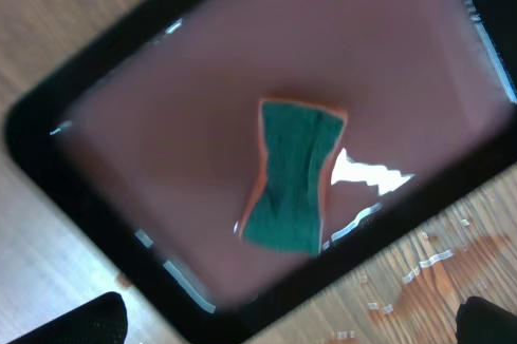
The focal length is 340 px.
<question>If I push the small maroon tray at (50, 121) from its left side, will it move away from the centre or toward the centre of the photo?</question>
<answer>toward the centre</answer>
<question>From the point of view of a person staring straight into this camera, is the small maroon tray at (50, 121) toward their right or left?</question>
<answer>right</answer>
